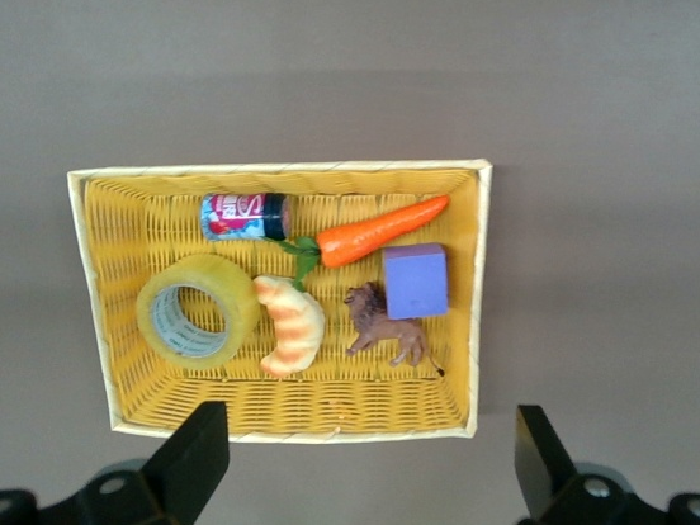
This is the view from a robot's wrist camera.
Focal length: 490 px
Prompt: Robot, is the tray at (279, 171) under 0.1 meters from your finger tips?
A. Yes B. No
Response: B. No

